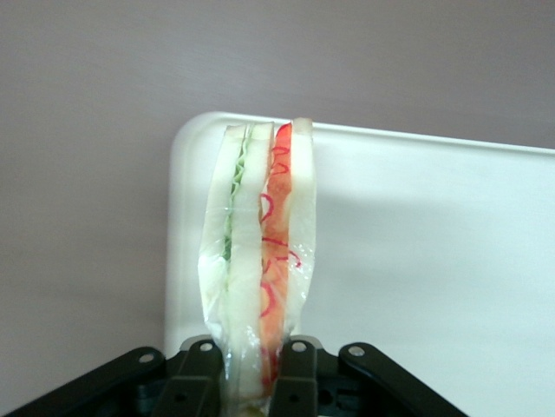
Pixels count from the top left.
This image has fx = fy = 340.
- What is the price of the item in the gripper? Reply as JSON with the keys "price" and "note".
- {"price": null, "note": "The price can't be told from the photo."}
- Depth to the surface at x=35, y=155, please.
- 9.8 inches.
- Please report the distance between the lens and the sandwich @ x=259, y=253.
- 4.9 inches.
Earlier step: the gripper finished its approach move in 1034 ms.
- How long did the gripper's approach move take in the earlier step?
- 1034 ms
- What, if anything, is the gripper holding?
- A wrapped sandwich
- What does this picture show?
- A black robotic gripper holds a plastic-wrapped sandwich over the corner of a white tray on a grey surface.
